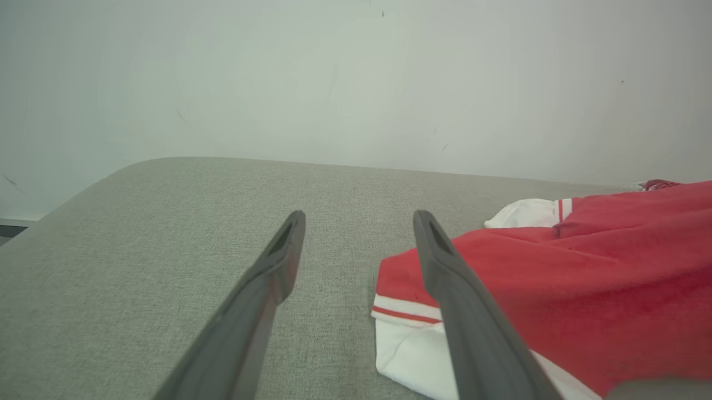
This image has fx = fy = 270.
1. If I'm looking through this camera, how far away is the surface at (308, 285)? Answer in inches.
8.7
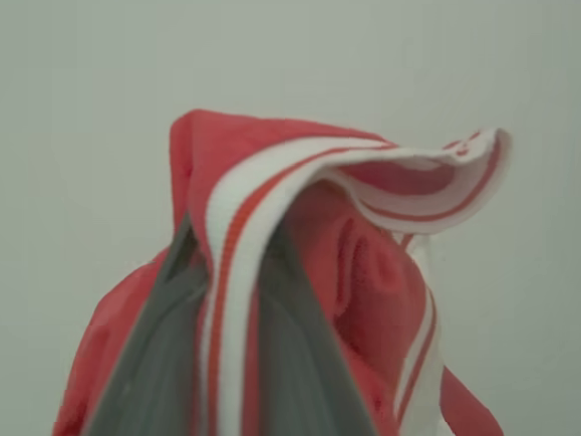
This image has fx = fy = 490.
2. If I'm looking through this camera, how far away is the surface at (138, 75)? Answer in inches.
14.0
